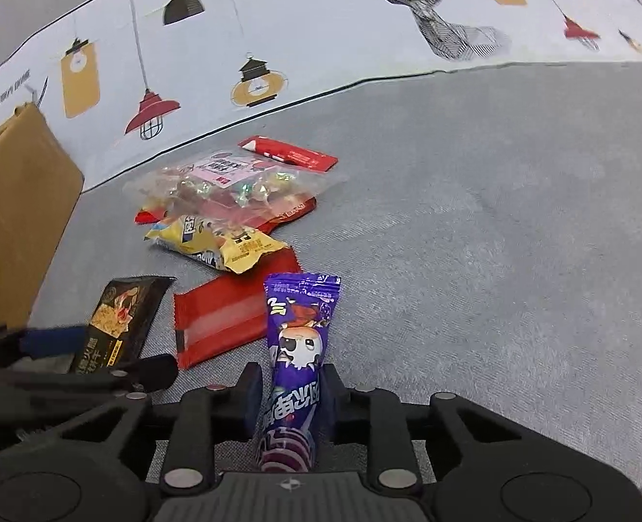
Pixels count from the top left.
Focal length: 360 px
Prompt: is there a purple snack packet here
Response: Yes.

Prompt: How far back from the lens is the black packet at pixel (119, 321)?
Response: 19.4 cm.

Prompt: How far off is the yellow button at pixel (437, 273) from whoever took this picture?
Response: Not in frame.

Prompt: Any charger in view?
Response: No.

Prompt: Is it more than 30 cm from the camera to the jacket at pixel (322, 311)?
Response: Not visible.

